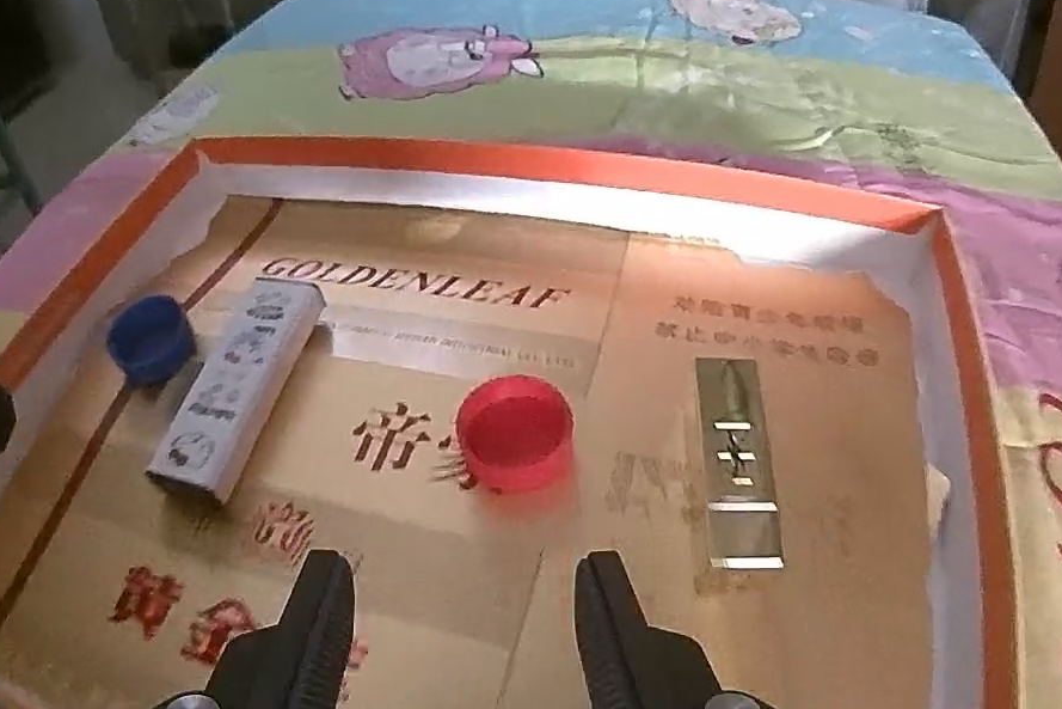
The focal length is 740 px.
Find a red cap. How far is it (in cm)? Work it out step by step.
Position in the image: (516, 434)
Edges: (514, 374), (514, 495)
Apparent size = 495 - 374 = 121 px
Actual size ≈ 3.2 cm
Distance from the camera = focal length × actual size / apparent size = 740 × 3.2 / 121 = 19.6 cm
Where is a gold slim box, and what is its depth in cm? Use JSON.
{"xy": [734, 458], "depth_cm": 16.9}
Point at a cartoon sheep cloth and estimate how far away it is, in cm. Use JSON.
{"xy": [603, 66], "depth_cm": 36.4}
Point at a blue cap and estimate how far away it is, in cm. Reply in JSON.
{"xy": [148, 337], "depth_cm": 23.0}
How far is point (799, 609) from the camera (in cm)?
16.1
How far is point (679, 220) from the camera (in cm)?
25.0
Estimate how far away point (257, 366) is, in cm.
21.4
